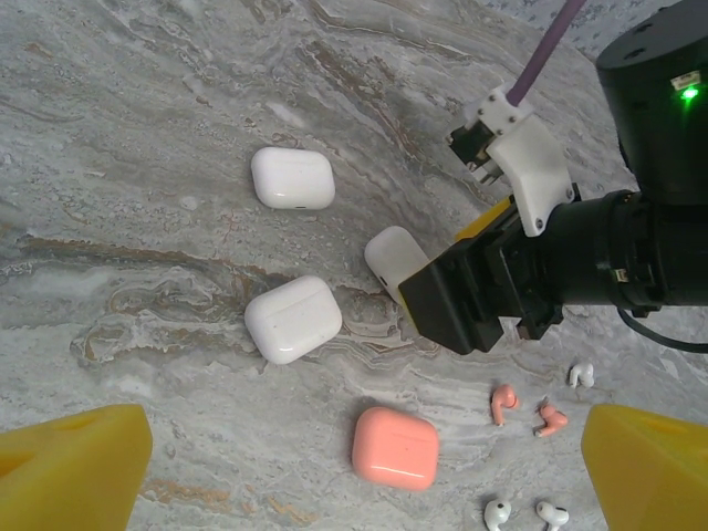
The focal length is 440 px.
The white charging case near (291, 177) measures 2.2 in across.
